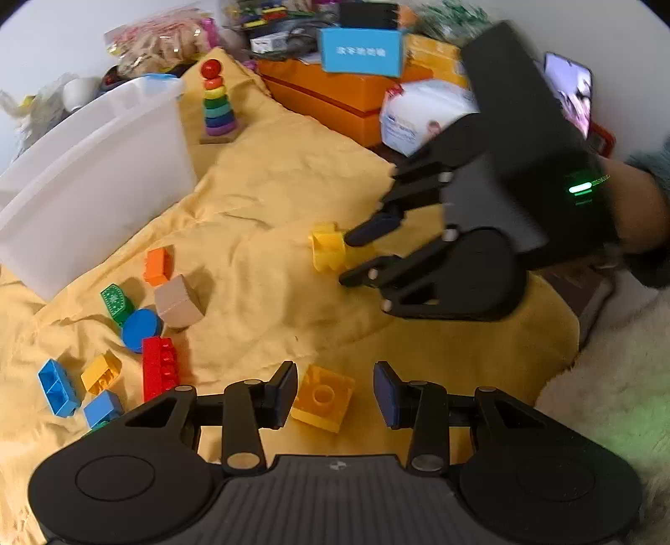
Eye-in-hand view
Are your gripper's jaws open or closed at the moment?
They are open.
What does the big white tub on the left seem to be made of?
Plastic
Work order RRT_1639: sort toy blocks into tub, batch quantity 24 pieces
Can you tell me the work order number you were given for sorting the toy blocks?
RRT_1639
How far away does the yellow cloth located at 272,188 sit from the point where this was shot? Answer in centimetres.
Close to 30.3 cm.
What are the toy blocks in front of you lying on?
They are lying on a wrinkled yellow cloth.
